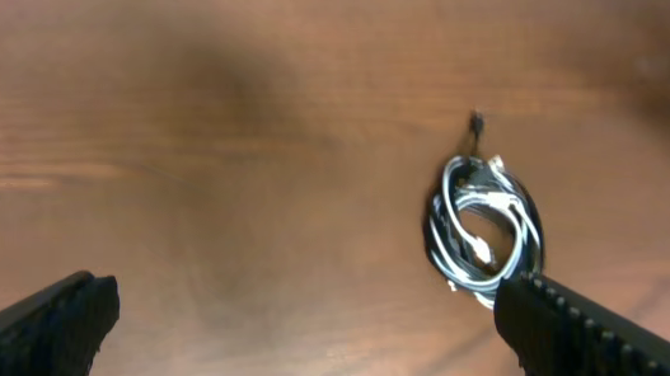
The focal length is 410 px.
gripper pushed 110 mm where it points... still short of the coil @ (486, 226)?
Yes

The coil @ (486, 226), left or right of the fingertips, and how much? Use a full sentence.
Lining my fingers up with the coil @ (486, 226) takes a sideways move of 164 mm to the right.

